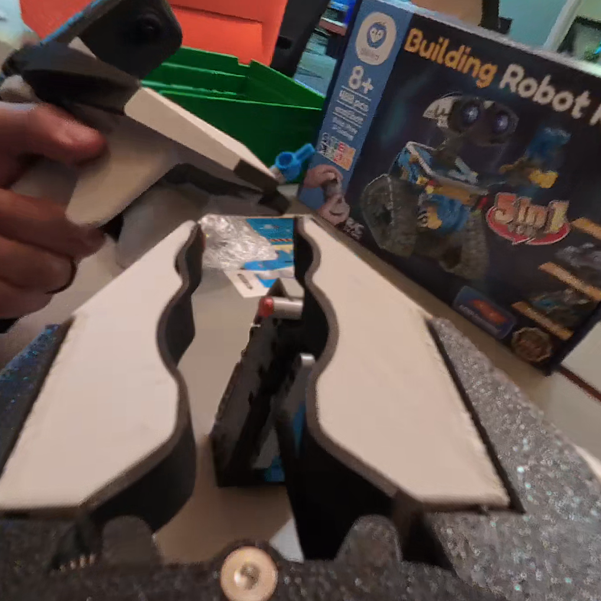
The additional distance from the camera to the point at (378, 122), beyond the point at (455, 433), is 0.396 m.
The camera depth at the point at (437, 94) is 0.427 m.
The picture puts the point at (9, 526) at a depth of 0.059 m.
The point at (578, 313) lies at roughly 0.408 m from the camera.
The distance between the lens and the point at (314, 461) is 0.076 m.
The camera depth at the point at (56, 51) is 0.176 m.
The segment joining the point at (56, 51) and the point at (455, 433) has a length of 0.198 m.
